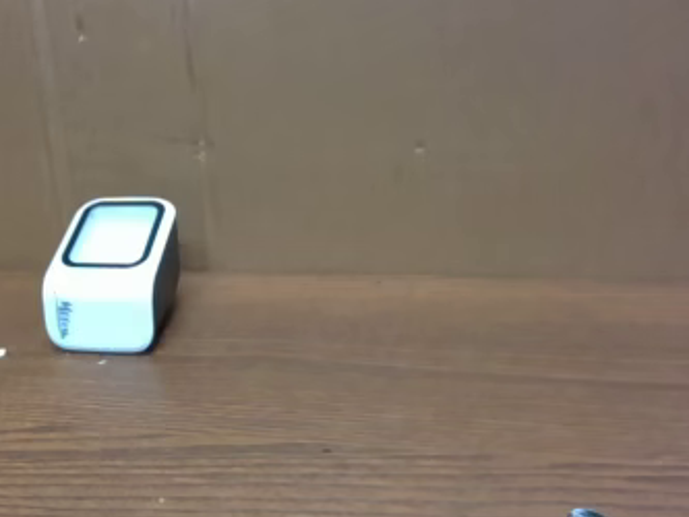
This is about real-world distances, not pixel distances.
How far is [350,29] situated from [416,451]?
35.1 centimetres

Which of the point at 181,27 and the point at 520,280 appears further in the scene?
the point at 520,280

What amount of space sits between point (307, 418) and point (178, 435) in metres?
0.08

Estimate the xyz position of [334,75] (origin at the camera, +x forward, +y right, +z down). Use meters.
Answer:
(0.590, -0.012, -0.156)

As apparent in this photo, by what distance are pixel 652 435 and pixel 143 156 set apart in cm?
46.4

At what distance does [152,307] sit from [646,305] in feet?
1.31

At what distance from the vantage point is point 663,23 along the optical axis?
57.0 cm

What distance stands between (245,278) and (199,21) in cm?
23.3

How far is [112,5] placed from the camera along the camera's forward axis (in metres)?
0.57

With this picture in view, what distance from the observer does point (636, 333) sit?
0.55 m

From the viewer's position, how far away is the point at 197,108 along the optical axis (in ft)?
1.98

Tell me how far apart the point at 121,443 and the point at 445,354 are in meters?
0.24

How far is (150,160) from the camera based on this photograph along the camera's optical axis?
0.62 m

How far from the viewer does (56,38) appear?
1.919 feet

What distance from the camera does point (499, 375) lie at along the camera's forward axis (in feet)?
1.60

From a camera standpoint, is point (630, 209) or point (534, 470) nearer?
point (534, 470)

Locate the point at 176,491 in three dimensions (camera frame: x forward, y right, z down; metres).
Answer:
(0.365, -0.095, 0.132)

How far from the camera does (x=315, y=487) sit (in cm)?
37.3

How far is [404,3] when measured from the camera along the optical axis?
22.41 inches

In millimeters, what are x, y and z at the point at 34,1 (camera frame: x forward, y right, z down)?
(575, -277, -232)

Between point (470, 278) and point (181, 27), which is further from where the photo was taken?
point (470, 278)

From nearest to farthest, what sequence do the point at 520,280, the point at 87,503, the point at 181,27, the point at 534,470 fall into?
the point at 87,503 < the point at 534,470 < the point at 181,27 < the point at 520,280

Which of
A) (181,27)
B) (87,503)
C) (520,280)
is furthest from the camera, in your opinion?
(520,280)
